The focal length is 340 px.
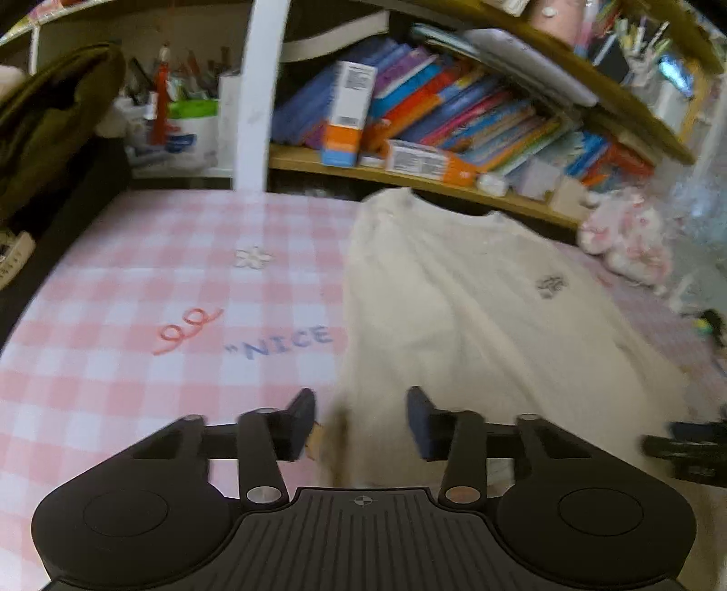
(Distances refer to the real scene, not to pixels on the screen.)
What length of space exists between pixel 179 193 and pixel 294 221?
165 millimetres

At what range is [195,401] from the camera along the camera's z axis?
0.184 meters

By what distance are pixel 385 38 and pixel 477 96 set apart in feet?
0.552

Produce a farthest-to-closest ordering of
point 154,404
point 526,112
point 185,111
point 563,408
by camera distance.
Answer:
1. point 526,112
2. point 185,111
3. point 563,408
4. point 154,404

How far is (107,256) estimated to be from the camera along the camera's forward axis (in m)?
0.257

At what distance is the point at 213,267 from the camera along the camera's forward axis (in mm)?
279

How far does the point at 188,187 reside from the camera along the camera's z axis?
1.382 feet

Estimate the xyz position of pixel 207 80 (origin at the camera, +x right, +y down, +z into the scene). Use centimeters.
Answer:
(-27.0, -39.9, 43.7)

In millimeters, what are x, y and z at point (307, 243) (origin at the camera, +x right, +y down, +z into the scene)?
(-58, -71, 337)

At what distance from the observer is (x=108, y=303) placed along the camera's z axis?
219mm

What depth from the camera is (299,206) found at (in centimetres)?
39.6

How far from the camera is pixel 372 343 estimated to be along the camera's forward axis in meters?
0.252

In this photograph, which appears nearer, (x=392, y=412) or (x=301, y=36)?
(x=392, y=412)

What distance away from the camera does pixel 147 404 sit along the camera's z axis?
6.78 inches

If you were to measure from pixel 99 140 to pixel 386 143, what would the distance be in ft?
1.366

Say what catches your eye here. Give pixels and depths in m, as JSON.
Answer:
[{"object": "bookshelf", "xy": [454, 118], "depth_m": 0.455}, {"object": "cream long-sleeved shirt", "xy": [477, 309], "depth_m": 0.308}, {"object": "pink checked tablecloth", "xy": [136, 282], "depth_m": 0.243}]

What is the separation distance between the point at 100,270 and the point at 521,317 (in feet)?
1.354

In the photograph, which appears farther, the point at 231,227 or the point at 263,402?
the point at 231,227
